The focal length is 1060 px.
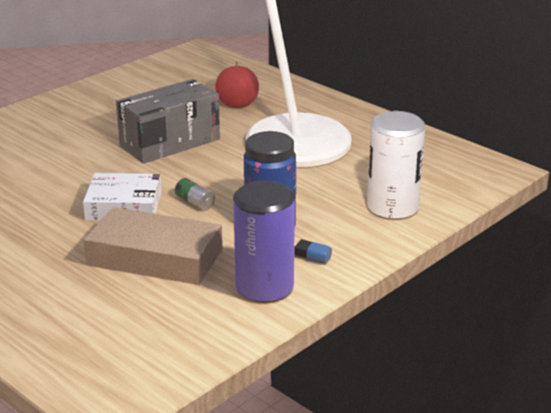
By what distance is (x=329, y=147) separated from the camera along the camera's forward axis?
4.774 ft

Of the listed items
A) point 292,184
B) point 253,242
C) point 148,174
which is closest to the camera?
point 253,242

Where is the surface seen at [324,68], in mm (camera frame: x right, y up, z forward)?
(89, 251, 1930)

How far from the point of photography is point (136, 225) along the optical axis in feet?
4.087

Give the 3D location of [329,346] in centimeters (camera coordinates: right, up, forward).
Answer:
(11.2, -29.2, 222.3)

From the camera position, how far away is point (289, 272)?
1.165 meters

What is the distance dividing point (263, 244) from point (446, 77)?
0.719m

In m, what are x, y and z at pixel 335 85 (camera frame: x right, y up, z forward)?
(0.109, 0.219, 1.925)

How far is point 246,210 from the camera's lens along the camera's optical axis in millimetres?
1115

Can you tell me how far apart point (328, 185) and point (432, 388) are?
0.780m

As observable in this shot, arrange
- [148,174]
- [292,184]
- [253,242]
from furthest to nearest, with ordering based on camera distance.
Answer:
[148,174]
[292,184]
[253,242]

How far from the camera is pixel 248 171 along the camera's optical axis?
1249mm

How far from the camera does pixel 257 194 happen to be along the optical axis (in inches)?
44.66

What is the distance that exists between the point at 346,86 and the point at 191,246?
0.779 meters

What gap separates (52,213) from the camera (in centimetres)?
134.1

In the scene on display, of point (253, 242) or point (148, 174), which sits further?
point (148, 174)

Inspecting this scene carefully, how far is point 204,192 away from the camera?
133.3cm

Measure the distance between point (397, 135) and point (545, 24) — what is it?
438 millimetres

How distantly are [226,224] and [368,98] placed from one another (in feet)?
2.111

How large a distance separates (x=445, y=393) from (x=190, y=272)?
96.8 cm

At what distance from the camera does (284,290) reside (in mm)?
1170

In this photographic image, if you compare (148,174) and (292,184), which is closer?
(292,184)
